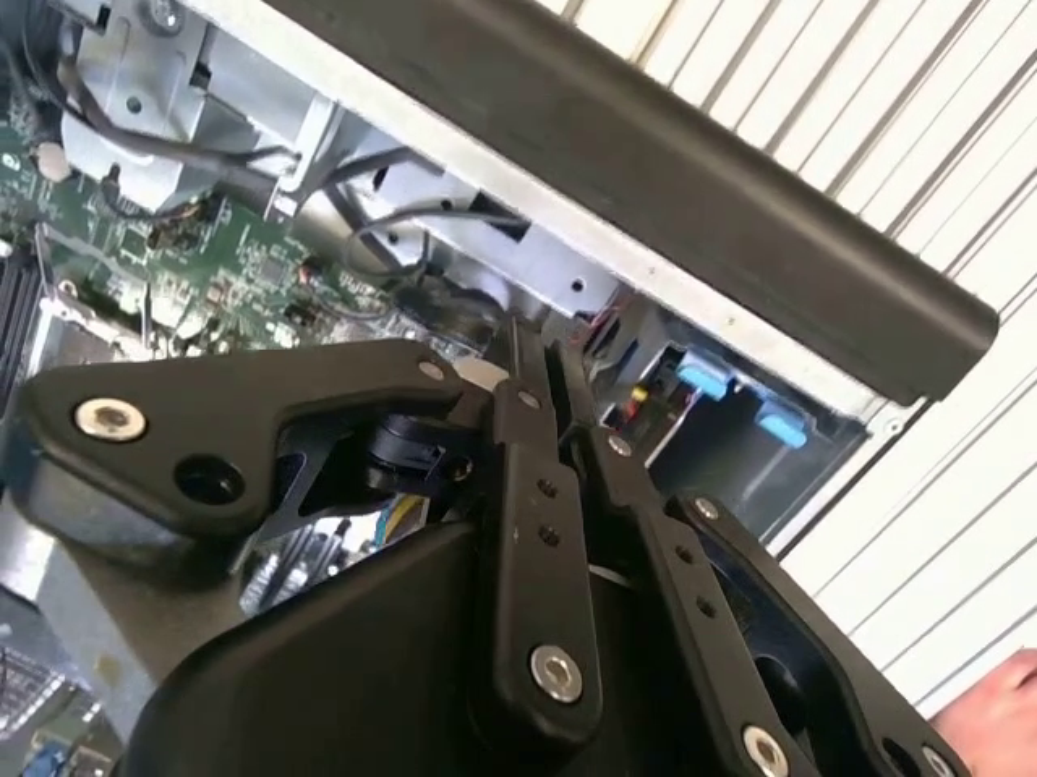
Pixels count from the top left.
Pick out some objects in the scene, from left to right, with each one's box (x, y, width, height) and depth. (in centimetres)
- green circuit board: [0, 125, 454, 231], 35.6 cm
- black cable: [60, 58, 214, 130], 22.0 cm
- black cable: [99, 176, 100, 47], 34.6 cm
- black cable: [295, 147, 131, 57], 22.0 cm
- black cable: [326, 188, 77, 84], 34.2 cm
- black cable: [344, 206, 183, 74], 25.2 cm
- black cable: [446, 283, 60, 39], 34.2 cm

